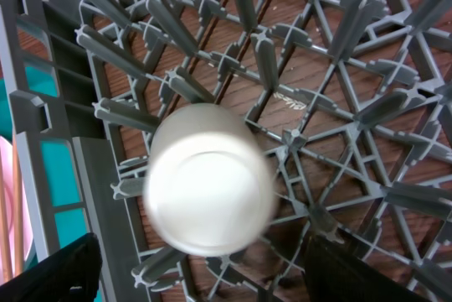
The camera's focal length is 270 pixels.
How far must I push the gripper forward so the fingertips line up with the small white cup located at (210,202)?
That'd be 0.024 meters.

